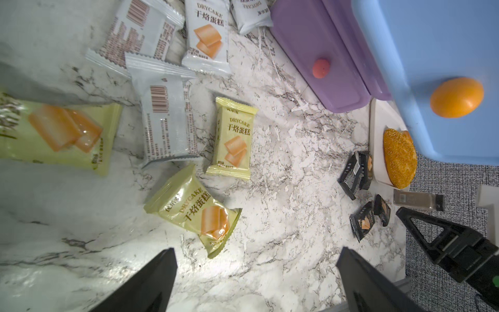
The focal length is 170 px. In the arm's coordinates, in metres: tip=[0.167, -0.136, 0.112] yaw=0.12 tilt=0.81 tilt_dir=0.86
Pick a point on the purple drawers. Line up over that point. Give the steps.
Purple drawers: at (319, 59)
Where the gripper would land: (200, 220)
Error right in the image: about 0.164 m
Error up in the image: about 0.190 m
Image right, in the arm's axes = (cos(yaw), sin(yaw)) = (cos(0.12), sin(0.12)) = (0.993, 0.120)
Image up, in the arm's axes = (-sin(yaw), cos(yaw)) = (-0.120, 0.993)
Move = error right * image right + error up * image up = 0.164 * (0.993, 0.120) + 0.190 * (-0.120, 0.993) = (0.140, 0.208) m
Goal = tip + move = (0.167, -0.136) + (0.140, 0.208) = (0.307, 0.072) m
Length of the move = sqrt(0.140^2 + 0.208^2) = 0.251 m
Lined up to begin with (within 0.02 m)? 0.251 >= 0.02, so no
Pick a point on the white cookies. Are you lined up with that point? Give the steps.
White cookies: at (167, 118)
Where the gripper would land: (200, 220)
Error right in the image: about -0.028 m
Error up in the image: about 0.085 m
Image right, in the arm's axes = (cos(yaw), sin(yaw)) = (cos(0.12), sin(0.12)) = (0.993, 0.120)
Image up, in the arm's axes = (-sin(yaw), cos(yaw)) = (-0.120, 0.993)
Move = error right * image right + error up * image up = -0.028 * (0.993, 0.120) + 0.085 * (-0.120, 0.993) = (-0.038, 0.081) m
Goal = tip + move = (0.167, -0.136) + (-0.038, 0.081) = (0.129, -0.055) m
Length of the move = sqrt((-0.038)^2 + 0.081^2) = 0.089 m
Lined up (within 0.02 m)? 0.089 >= 0.02, so no
